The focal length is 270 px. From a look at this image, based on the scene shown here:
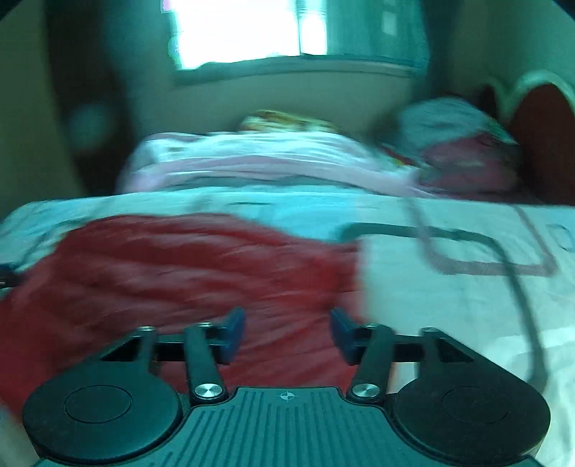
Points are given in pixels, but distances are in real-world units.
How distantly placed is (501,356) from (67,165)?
7.494ft

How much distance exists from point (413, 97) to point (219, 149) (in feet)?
3.808

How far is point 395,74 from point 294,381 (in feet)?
4.844

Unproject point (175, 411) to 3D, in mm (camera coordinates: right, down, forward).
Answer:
(-25, 36, 47)

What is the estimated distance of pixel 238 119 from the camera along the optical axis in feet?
4.414

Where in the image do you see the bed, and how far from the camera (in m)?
(449, 309), 0.215 m

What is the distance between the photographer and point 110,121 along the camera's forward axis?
120.1 cm

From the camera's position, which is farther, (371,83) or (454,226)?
(371,83)

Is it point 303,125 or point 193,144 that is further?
point 303,125

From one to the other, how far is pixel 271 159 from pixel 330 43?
1140 mm

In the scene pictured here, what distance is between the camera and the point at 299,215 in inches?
13.29

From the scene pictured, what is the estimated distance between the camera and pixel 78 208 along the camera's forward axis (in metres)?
0.394

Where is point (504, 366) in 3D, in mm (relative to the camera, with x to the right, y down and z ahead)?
(188, 104, 161)

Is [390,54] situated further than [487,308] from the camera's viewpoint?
Yes

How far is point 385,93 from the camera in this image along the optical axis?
118.1 centimetres

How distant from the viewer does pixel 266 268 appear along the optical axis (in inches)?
9.45

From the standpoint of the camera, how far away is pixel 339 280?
0.234 meters

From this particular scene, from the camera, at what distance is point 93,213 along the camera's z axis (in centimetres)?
37.7
